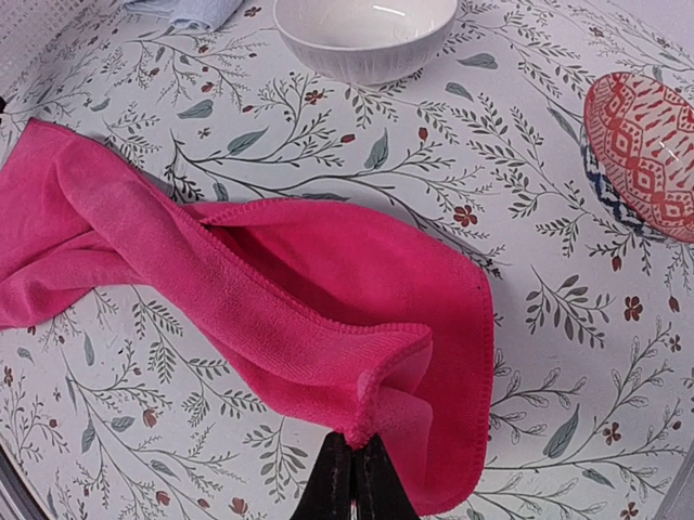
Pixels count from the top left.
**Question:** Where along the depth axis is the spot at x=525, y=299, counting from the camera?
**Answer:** About 19.7 centimeters from the camera.

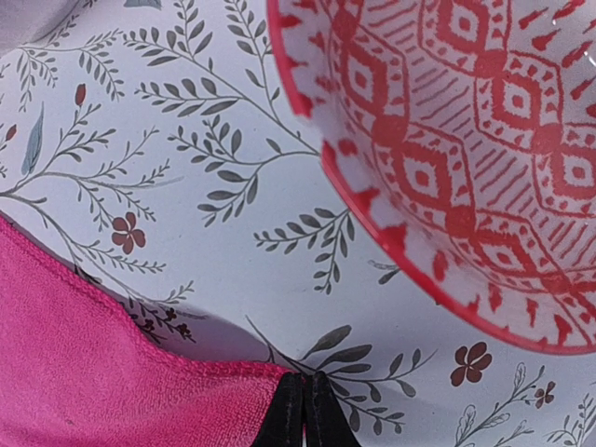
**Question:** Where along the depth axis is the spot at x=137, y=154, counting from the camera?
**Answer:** About 9.9 centimeters from the camera.

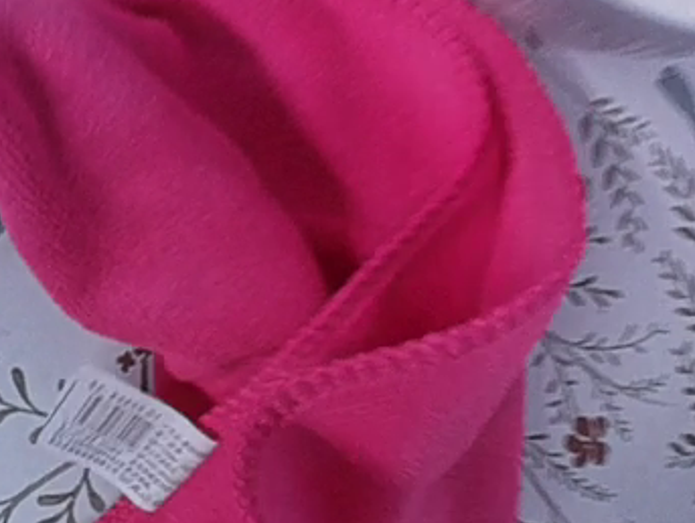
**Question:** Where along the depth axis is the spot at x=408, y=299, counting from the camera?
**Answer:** About 14.4 centimeters from the camera.

